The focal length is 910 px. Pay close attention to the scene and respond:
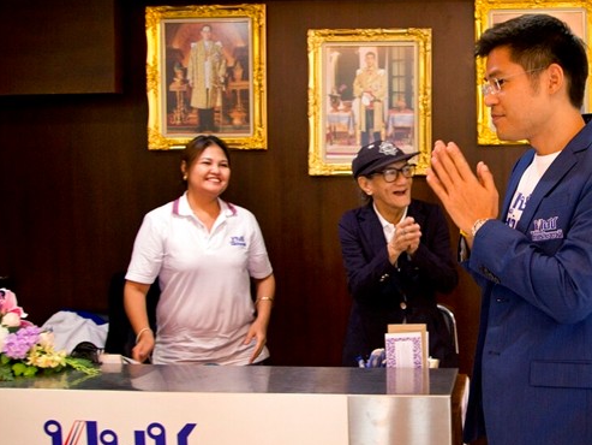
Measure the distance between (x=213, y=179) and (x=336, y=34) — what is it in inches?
42.9

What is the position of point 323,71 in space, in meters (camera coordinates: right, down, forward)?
(0.14, -0.74, 4.47)

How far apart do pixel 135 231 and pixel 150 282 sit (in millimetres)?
866

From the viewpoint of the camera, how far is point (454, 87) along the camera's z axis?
444 centimetres

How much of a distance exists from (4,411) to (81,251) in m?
2.42

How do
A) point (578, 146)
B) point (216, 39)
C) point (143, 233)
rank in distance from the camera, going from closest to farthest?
point (578, 146) < point (143, 233) < point (216, 39)

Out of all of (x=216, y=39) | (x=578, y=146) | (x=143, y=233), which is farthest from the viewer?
(x=216, y=39)

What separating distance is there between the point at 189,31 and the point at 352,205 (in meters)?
1.17

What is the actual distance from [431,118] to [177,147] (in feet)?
4.14

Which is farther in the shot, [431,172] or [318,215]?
[318,215]

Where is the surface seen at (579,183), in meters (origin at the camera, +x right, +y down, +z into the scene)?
(0.62, -0.09, 1.97)

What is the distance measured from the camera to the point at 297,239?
4.55m

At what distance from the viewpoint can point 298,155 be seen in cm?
453

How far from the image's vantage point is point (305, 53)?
449 centimetres

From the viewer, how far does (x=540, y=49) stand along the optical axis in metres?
2.09

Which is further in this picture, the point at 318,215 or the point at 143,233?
the point at 318,215

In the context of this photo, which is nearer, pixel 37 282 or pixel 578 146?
pixel 578 146

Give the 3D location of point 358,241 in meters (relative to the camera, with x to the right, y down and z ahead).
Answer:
(0.25, 0.07, 3.62)

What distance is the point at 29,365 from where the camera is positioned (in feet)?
8.11

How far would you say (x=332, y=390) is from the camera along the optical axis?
2.18m

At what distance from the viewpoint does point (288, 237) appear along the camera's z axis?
4.55 metres

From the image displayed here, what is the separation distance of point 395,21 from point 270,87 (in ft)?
2.26

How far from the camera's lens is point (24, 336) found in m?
2.49
